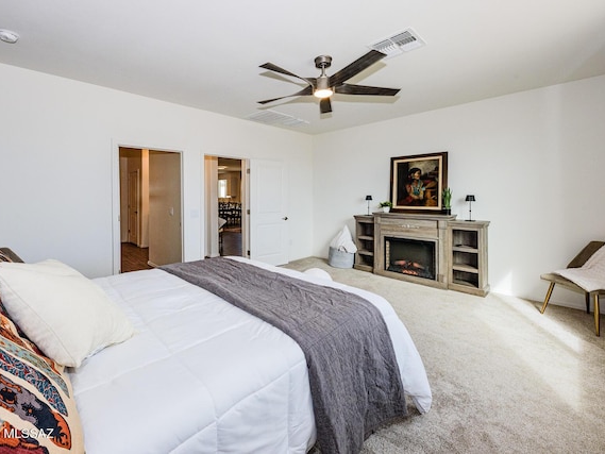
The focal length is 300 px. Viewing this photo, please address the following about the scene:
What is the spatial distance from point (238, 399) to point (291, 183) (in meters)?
5.23

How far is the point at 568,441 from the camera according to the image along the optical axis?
1657mm

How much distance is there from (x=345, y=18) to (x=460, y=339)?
293 centimetres

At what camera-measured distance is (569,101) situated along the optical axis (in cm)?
356

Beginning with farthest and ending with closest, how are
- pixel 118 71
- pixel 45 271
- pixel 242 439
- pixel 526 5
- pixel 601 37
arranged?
1. pixel 118 71
2. pixel 601 37
3. pixel 526 5
4. pixel 45 271
5. pixel 242 439

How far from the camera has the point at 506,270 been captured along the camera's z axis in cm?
411

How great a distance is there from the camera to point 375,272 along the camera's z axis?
5.08 meters

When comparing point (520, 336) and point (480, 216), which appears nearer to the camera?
point (520, 336)

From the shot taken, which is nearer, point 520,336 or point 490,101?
point 520,336

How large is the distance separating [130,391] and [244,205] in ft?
14.7

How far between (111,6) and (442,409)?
3.54m

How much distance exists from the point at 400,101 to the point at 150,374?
4307 millimetres

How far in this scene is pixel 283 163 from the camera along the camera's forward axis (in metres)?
5.81

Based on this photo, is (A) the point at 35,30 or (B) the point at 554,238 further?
(B) the point at 554,238

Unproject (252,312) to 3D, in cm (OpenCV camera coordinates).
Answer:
(-27, 45, 159)

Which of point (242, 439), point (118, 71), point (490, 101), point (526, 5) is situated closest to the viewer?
point (242, 439)

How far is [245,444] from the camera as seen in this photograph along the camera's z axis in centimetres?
108

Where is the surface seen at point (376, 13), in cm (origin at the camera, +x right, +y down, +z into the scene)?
(55, -157, 221)

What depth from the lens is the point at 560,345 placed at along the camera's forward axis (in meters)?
2.70

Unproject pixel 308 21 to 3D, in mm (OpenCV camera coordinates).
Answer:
(49, -1580, 2313)

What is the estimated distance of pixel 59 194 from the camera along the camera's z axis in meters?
3.41

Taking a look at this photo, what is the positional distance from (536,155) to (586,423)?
10.4 feet

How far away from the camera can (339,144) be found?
592 cm
